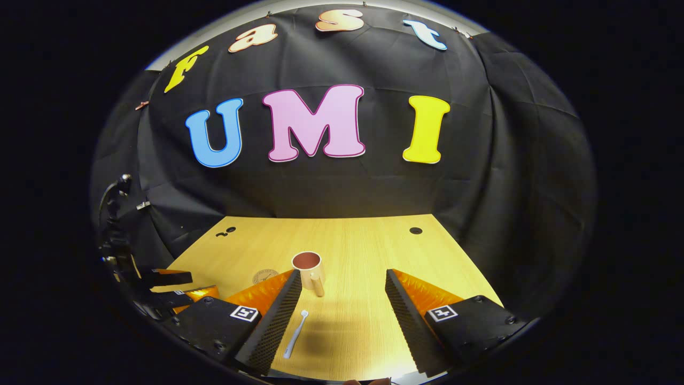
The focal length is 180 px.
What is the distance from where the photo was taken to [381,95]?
19.44 inches

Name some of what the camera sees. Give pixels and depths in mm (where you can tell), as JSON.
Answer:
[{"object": "desktop", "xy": [364, 240], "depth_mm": 592}, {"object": "cup", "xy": [309, 268]}, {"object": "coaster", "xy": [266, 277]}, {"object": "pale toothbrush", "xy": [295, 334]}]

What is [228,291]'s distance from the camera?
35.1cm

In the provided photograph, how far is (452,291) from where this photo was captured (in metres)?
0.316

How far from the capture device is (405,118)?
53.0 cm

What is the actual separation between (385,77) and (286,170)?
55.3 cm

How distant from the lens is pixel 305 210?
2.441 ft

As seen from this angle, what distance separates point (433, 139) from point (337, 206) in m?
0.502

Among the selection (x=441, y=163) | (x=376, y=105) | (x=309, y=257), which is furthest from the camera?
(x=441, y=163)

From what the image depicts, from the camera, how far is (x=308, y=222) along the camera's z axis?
2.445 ft

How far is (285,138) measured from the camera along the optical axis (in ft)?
1.875

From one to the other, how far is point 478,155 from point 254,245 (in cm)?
103.7

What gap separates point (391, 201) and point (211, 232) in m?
0.886

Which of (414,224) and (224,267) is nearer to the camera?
(224,267)

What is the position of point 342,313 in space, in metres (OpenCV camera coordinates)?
(0.001, 0.302, 0.315)

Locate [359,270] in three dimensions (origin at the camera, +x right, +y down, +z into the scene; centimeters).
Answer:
(4.8, 23.8, 45.3)

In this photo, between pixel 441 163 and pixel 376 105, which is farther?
pixel 441 163

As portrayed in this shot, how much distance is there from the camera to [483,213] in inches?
22.76
